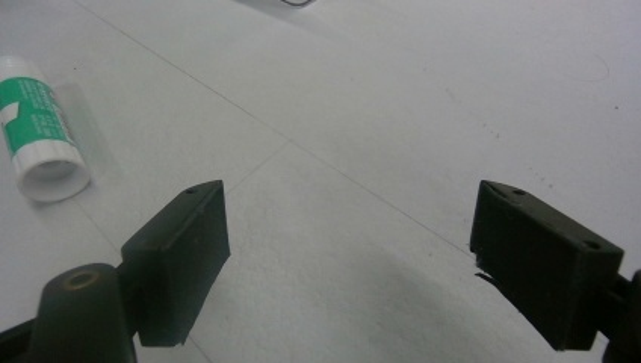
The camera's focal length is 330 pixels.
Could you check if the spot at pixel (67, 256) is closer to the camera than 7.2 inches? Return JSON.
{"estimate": true}

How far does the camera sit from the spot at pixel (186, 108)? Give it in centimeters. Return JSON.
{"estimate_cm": 18.9}

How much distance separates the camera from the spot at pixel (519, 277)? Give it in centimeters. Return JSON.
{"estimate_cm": 7.9}

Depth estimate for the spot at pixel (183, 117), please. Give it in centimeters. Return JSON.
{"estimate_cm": 18.5}

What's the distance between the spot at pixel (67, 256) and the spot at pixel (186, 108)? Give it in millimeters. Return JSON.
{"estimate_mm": 95}

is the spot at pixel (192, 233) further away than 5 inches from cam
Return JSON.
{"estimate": false}

